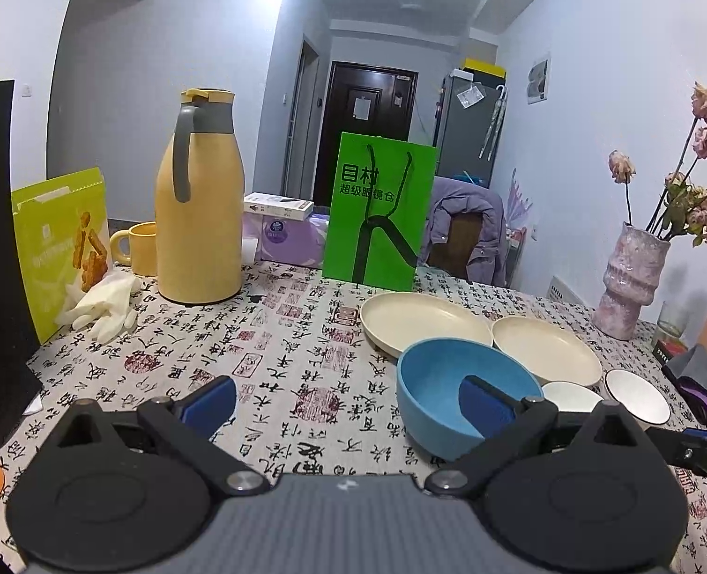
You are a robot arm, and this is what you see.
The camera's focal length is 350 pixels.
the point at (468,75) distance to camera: 2570 mm
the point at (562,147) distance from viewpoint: 1578 mm
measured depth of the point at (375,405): 354 mm
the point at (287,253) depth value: 673 mm
